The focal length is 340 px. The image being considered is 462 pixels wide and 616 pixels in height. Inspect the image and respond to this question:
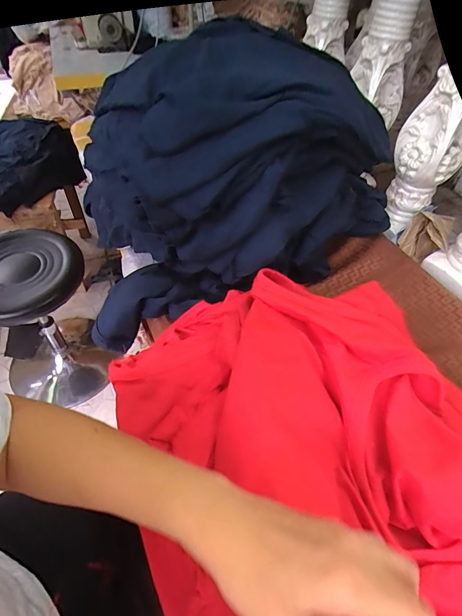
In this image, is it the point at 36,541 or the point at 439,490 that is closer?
the point at 439,490

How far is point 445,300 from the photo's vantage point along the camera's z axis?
24.17 inches

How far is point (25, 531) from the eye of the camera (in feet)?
1.528

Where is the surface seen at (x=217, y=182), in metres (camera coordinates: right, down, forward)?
(-0.017, -0.160, 0.440)

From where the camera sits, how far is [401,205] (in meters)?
0.770

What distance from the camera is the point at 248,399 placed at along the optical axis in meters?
0.348

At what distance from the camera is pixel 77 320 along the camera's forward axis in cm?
136.4

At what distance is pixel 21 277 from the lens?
908mm

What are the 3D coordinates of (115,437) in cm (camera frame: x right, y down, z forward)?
(-9.6, 10.7, 28.5)

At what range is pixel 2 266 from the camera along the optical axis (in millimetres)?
920

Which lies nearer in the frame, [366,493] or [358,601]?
[358,601]

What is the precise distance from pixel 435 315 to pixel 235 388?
42.9 cm

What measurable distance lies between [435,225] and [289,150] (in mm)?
434

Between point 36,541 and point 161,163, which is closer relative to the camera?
point 161,163

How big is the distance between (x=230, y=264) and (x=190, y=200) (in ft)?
0.401

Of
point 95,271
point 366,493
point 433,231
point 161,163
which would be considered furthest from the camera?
point 95,271

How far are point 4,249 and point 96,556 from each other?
0.792 m

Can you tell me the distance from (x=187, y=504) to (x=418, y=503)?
0.195 metres

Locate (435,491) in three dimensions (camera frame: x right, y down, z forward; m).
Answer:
(0.167, 0.149, 0.280)

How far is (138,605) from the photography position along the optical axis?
0.442 m

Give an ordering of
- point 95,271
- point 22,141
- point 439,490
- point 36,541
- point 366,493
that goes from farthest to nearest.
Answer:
point 95,271 → point 22,141 → point 36,541 → point 366,493 → point 439,490

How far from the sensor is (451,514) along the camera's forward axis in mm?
276

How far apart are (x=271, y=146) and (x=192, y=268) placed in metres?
0.198
